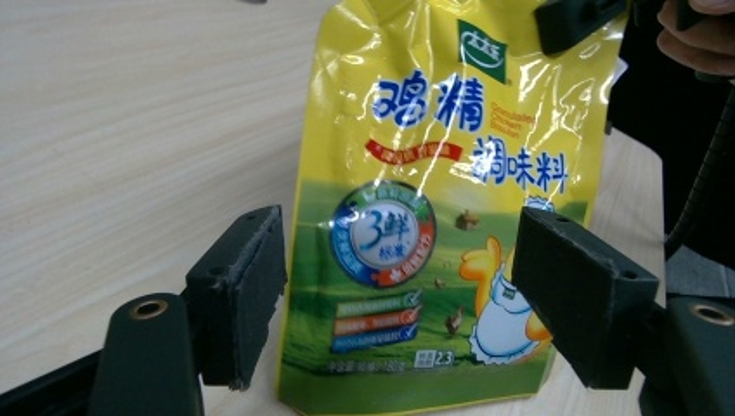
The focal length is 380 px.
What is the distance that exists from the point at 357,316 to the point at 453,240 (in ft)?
0.165

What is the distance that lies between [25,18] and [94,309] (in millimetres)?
261

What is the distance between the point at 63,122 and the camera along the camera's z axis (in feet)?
0.735

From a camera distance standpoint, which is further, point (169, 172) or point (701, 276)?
point (701, 276)

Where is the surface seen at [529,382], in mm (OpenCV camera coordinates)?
(82, 88, 189)

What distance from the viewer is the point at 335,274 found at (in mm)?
145

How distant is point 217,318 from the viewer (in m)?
0.069

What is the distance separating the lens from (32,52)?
257mm

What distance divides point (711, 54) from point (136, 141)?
13.50 inches

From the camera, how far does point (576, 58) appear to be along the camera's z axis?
17.9cm

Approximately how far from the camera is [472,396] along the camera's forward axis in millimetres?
179

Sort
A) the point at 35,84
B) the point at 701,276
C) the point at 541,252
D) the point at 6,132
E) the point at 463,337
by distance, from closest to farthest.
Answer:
the point at 541,252 < the point at 463,337 < the point at 6,132 < the point at 35,84 < the point at 701,276

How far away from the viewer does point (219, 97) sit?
0.288 m

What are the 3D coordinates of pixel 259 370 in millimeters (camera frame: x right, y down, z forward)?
(-48, 71, 165)

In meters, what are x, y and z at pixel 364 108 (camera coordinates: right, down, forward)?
(-0.001, -0.039, 0.147)

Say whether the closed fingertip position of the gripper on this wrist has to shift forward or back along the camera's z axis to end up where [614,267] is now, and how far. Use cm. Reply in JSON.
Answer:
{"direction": "back", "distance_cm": 4.4}

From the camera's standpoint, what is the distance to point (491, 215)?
6.40 inches

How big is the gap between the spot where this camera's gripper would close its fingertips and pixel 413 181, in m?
0.044

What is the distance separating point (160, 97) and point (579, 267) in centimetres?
28.4

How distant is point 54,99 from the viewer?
23.4 centimetres

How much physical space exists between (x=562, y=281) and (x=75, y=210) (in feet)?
0.718

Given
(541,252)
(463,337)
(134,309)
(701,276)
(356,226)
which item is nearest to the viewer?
(134,309)

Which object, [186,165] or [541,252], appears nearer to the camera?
[541,252]

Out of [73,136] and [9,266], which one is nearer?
[9,266]

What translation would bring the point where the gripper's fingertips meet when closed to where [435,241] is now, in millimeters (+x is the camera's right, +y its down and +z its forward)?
(19, 6, 43)

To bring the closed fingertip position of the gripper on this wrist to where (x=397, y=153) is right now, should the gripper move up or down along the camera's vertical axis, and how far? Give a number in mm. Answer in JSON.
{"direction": "up", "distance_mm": 29}

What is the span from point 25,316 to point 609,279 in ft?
0.667
